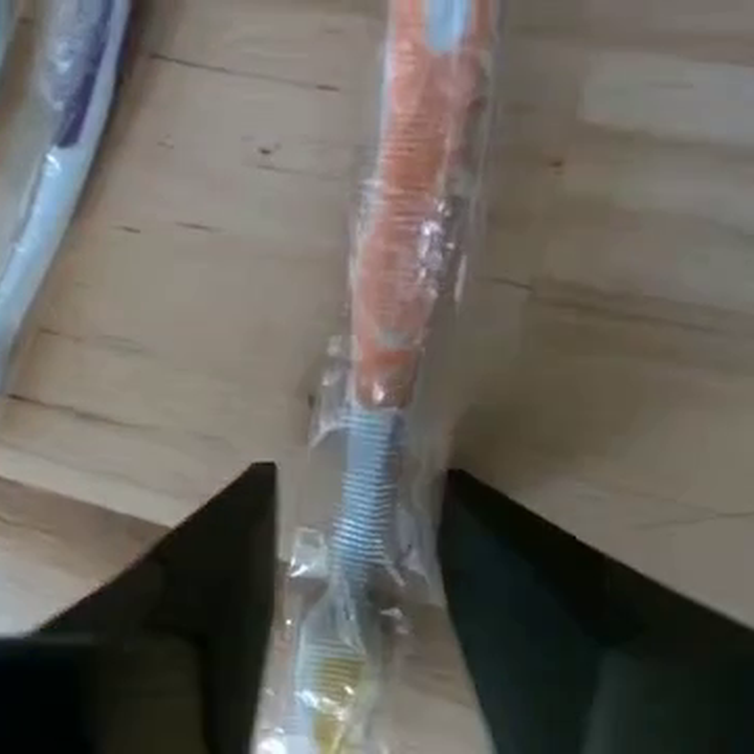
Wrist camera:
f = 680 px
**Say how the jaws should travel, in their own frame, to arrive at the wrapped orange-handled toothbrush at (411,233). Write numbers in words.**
Zero centimetres to the right, four centimetres up, one centimetre back.

